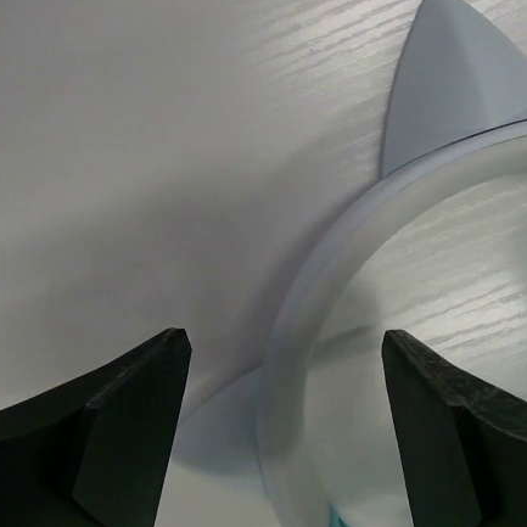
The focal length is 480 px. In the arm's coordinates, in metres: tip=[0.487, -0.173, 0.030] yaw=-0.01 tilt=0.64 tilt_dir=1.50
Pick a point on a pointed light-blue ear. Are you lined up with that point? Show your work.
Pointed light-blue ear: at (464, 84)
Spot straight below the gripper: (283, 338)
Error right in the image ≈ 0.053 m
Error up in the image ≈ 0.075 m
Image right, in the arm's axes = (cos(yaw), sin(yaw)) = (cos(-0.01), sin(-0.01)) = (1.000, -0.010)
Image up, in the arm's axes = (-sin(yaw), cos(yaw)) = (0.010, 1.000)
Move = error right * image right + error up * image up = 0.053 * (1.000, -0.010) + 0.075 * (0.010, 1.000) = (0.054, 0.074) m
Goal = tip + move = (0.487, -0.173) + (0.054, 0.074) = (0.541, -0.099) m
Distance to move = sqrt(0.054^2 + 0.074^2) = 0.092 m
Lined up (within 0.02 m)? 0.092 >= 0.02, so no
